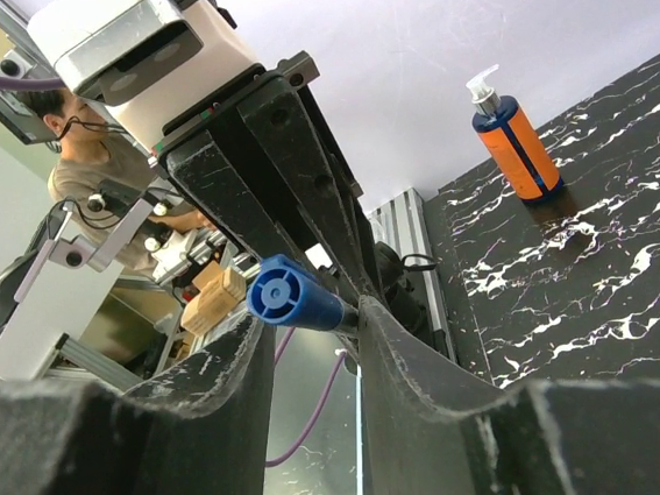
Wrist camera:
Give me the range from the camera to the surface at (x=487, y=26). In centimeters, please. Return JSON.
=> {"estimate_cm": 64.8}
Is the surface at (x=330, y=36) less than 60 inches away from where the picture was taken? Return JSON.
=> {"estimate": true}
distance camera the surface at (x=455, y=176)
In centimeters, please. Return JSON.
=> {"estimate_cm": 79.1}
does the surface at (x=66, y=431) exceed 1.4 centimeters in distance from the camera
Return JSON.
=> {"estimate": true}
